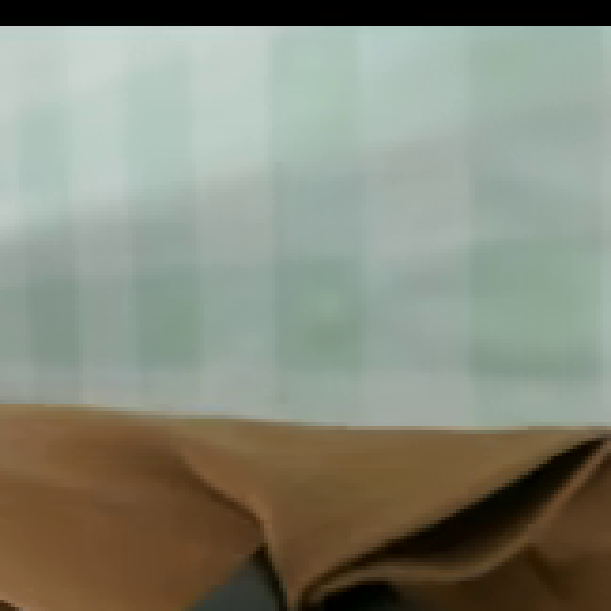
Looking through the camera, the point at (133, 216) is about 0.36 m away.
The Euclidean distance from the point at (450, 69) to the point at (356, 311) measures 0.08 m.
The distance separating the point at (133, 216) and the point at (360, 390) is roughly 0.13 m.
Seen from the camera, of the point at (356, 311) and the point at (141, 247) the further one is the point at (141, 247).
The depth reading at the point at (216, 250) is 0.33 m.
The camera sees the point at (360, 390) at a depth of 0.29 m.
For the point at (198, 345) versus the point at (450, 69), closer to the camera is the point at (450, 69).
